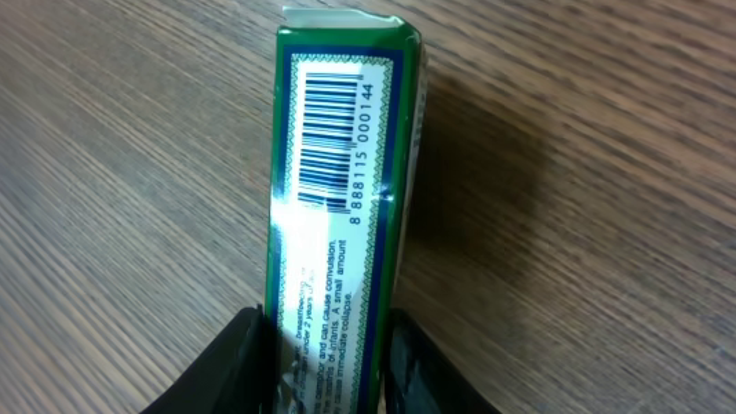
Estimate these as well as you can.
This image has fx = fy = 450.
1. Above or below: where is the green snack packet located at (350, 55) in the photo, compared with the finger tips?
In the photo, the green snack packet located at (350, 55) is above the finger tips.
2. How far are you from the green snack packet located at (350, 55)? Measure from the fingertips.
Looks like 5.7cm.
